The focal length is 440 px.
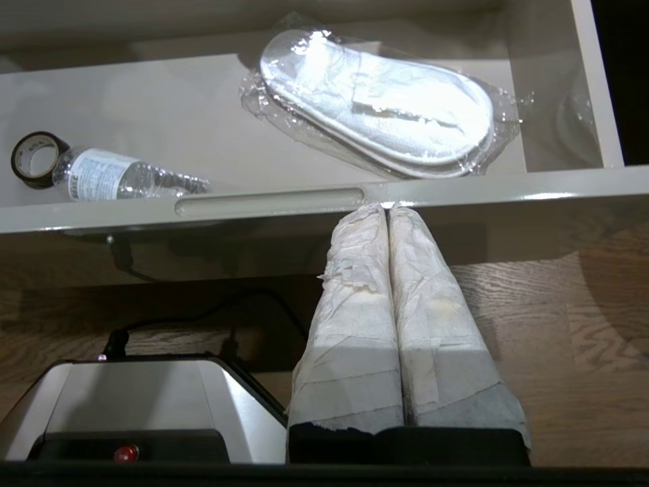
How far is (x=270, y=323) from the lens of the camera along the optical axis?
0.854 metres

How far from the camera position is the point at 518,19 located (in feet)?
1.537

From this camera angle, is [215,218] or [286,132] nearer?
[215,218]

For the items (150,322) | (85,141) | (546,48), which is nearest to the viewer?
(546,48)

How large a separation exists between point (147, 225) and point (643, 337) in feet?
2.896

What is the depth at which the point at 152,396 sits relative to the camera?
60.0 centimetres

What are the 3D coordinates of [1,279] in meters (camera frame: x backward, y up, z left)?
(-0.431, -0.034, 0.308)

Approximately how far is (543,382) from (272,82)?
0.691 metres

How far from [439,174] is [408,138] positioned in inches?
1.94

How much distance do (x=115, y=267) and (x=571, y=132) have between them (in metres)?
0.420

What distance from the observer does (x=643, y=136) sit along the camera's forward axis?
86.0 cm

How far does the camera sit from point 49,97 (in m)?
0.565

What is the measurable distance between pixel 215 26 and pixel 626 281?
0.830 m

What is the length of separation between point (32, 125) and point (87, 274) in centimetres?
26.6

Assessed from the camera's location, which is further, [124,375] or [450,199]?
[124,375]

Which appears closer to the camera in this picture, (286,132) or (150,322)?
(286,132)

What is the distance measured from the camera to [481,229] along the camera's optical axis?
321 mm

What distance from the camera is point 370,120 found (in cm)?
47.4

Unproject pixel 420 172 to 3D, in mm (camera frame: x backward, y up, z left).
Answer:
(-464, 76, -104)

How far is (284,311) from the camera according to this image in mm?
856

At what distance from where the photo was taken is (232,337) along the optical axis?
0.857m

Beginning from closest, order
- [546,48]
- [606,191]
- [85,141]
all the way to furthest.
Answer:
[606,191], [546,48], [85,141]

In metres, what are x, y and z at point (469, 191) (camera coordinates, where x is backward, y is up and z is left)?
(-0.271, 0.032, -0.092)
